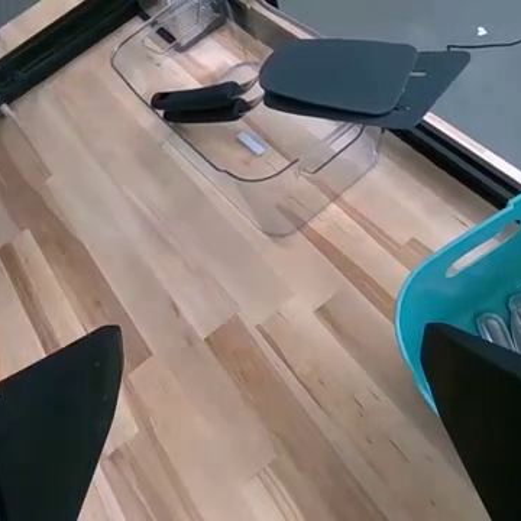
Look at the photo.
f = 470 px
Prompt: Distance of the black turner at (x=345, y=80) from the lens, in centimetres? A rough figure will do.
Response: About 37 centimetres.

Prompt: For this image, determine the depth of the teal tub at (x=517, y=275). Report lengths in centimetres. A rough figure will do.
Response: About 36 centimetres.

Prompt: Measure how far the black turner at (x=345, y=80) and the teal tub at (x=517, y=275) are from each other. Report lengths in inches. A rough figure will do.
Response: About 8 inches.

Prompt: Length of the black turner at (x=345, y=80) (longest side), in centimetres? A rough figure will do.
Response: About 15 centimetres.

